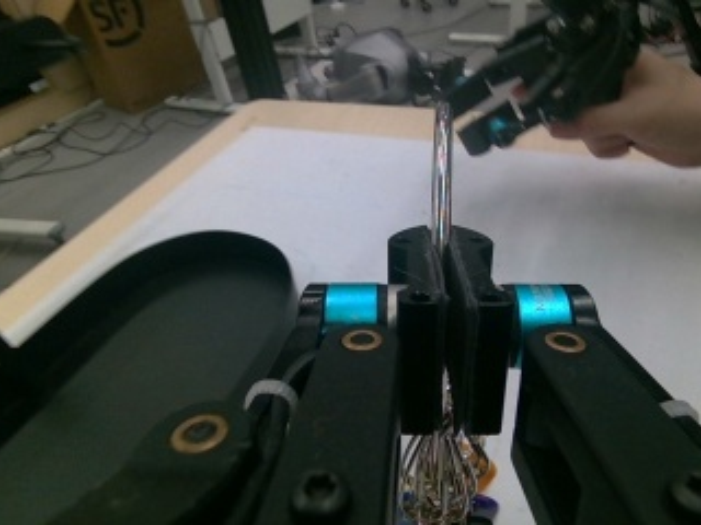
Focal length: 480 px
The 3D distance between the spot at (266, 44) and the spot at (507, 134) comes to 44.8 in.
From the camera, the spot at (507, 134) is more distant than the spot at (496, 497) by 2.9 in.
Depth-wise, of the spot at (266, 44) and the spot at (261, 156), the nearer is the spot at (261, 156).
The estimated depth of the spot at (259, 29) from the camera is 48.9 in.
